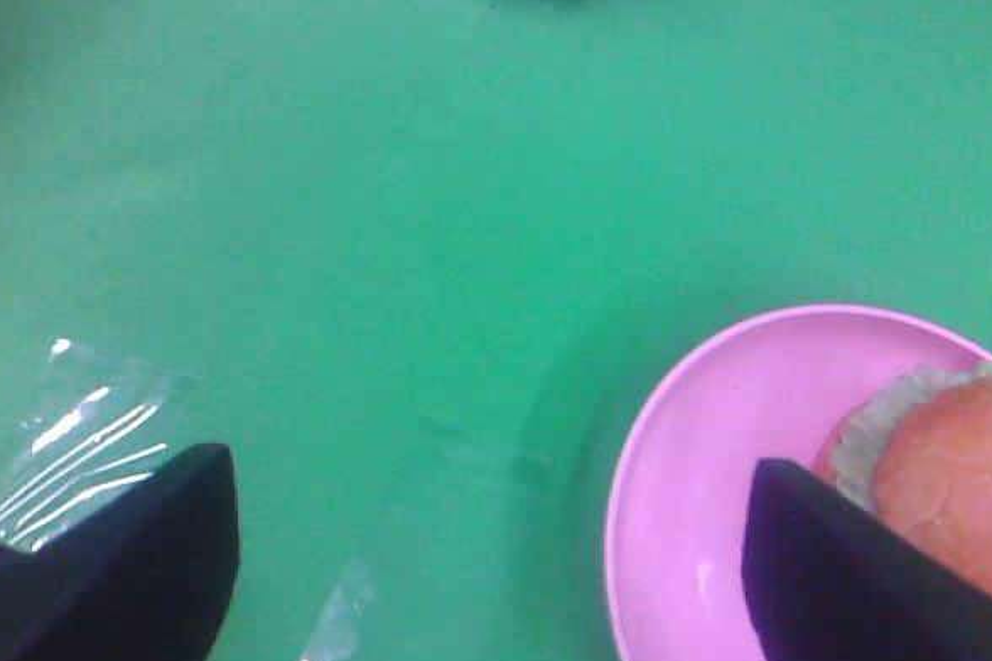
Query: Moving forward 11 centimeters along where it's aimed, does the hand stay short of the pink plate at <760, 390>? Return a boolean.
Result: true
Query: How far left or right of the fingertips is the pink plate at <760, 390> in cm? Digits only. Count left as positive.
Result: -11
